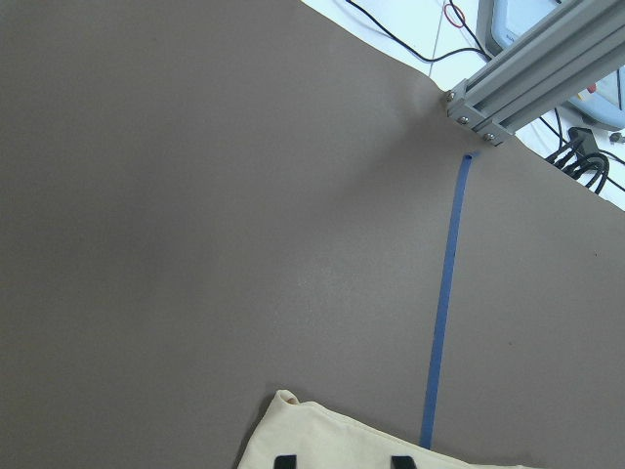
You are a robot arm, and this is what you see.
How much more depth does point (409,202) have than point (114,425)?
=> 5.6 inches
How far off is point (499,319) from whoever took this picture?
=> 15.2 inches
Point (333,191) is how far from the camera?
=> 13.7 inches
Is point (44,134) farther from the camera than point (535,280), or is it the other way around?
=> Point (535,280)
